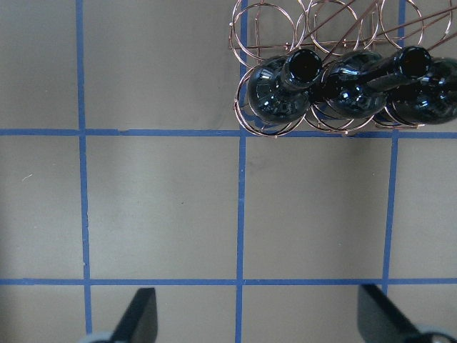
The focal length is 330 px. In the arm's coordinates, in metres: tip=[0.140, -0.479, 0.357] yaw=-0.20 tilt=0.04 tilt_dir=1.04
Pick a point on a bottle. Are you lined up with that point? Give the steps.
Bottle: at (281, 96)
Where the gripper would land: (235, 195)
Error right in the image ~ 0.039 m
Error up in the image ~ 0.120 m
Image right, in the arm's axes = (cos(yaw), sin(yaw)) = (cos(-0.20), sin(-0.20)) = (0.980, -0.199)
Image up, in the arm's axes = (-sin(yaw), cos(yaw)) = (0.199, 0.980)
Move = error right * image right + error up * image up = 0.039 * (0.980, -0.199) + 0.120 * (0.199, 0.980) = (0.062, 0.110) m
Goal = tip + move = (0.140, -0.479) + (0.062, 0.110) = (0.202, -0.369) m
Length of the move = sqrt(0.062**2 + 0.110**2) = 0.126 m
Lined up (within 0.02 m)? 0.126 >= 0.02, so no
